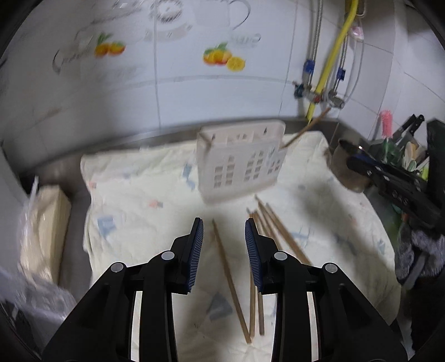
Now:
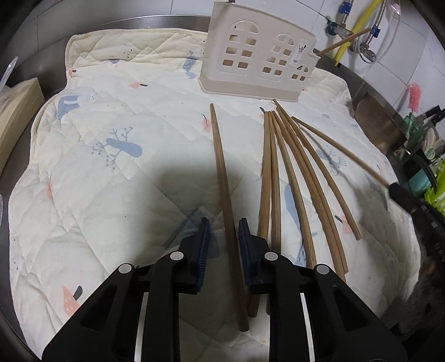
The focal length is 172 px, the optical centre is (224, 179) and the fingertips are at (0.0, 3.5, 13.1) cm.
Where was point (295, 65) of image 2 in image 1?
[269, 165]
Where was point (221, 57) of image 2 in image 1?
[212, 183]
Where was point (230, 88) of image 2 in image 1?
[223, 197]
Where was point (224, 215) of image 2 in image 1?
[232, 293]
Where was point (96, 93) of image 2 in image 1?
[126, 215]
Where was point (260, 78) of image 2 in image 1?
[243, 185]
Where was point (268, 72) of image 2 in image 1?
[248, 179]
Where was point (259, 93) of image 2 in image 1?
[245, 193]
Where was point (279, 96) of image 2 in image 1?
[261, 187]
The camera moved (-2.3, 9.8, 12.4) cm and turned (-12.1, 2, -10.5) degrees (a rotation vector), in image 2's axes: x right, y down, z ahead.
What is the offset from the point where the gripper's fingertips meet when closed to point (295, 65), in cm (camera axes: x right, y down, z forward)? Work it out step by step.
Same point in image 1: (269, 165)
Lens distortion: too large to triangulate
Depth by eye ≈ 21.4 cm
Right of the camera ≈ 11.6 cm
Down from the camera ≈ -18.5 cm
Offset = (right, down, depth) − fingertips = (11.6, -18.5, 21.4) − (0.0, 3.5, 13.1) = (11.6, -22.0, 8.3) cm
Would closing now pinch that exact spot? no
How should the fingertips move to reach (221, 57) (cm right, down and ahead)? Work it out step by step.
Same point in image 1: (212, 183)
Lens distortion: too large to triangulate
Depth by eye ≈ 18.7 cm
Right of the camera ≈ -0.4 cm
Down from the camera ≈ -16.4 cm
Offset = (right, down, depth) − fingertips = (-0.4, -16.4, 18.7) − (0.0, 3.5, 13.1) = (-0.4, -19.9, 5.6) cm
Would closing now pinch that exact spot? no
